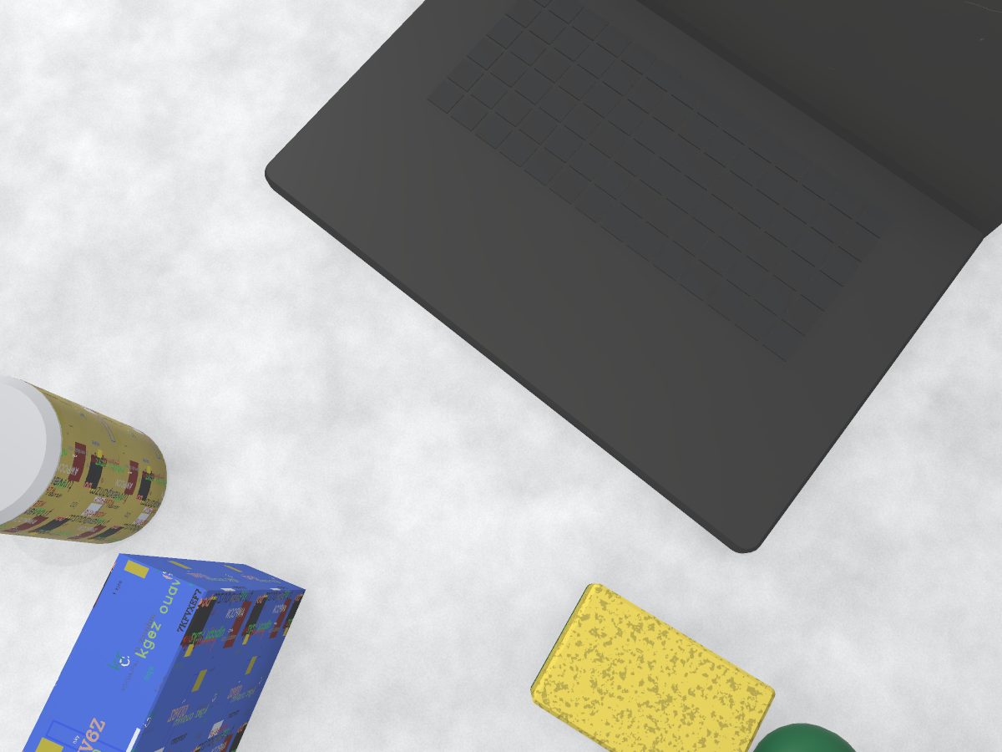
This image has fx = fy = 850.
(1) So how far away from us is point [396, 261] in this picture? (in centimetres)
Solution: 48.9
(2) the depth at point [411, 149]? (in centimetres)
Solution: 50.6
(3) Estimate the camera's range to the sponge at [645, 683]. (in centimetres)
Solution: 40.8
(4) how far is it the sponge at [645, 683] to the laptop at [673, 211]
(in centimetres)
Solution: 26.1
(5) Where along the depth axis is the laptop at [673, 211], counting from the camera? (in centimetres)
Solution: 49.3
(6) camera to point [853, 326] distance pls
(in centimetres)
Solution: 47.6
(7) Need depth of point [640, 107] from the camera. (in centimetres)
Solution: 51.0
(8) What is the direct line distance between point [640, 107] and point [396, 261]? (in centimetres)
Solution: 17.5
